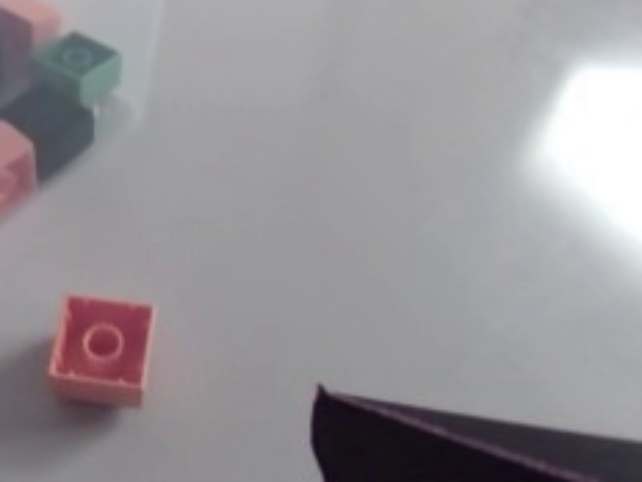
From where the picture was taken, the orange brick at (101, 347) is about 0.199 m away.
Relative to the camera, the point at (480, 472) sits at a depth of 0.072 m.
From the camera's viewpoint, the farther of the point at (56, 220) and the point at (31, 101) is the point at (56, 220).
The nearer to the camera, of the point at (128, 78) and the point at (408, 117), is the point at (128, 78).
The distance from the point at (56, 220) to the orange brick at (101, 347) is 0.071 m.
